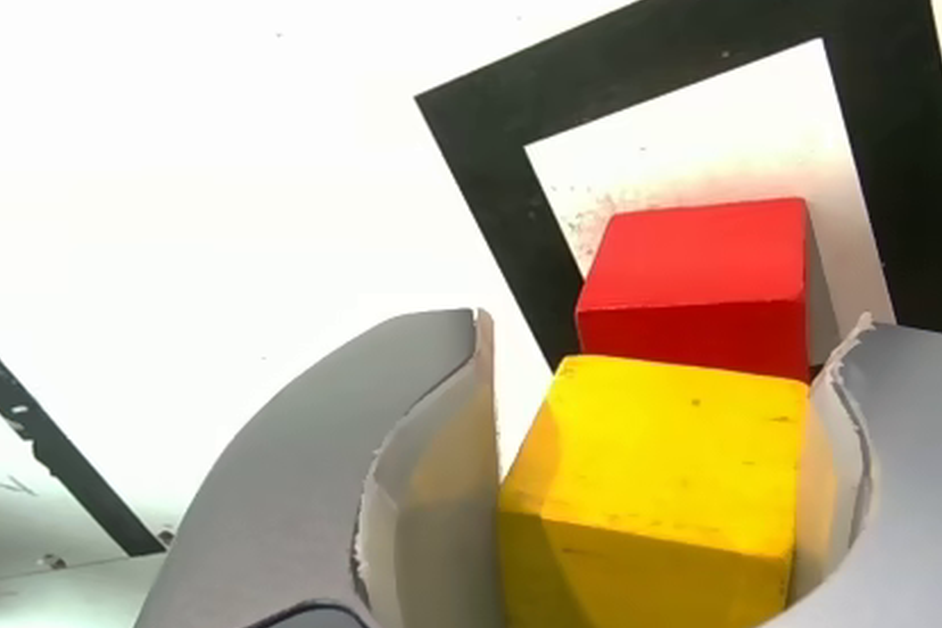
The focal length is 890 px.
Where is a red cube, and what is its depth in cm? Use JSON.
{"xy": [699, 283], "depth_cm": 16.0}
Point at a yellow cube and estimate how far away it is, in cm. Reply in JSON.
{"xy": [649, 488], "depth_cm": 11.1}
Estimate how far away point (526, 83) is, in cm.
17.9
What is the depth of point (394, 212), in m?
0.21
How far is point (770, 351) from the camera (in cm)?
15.6
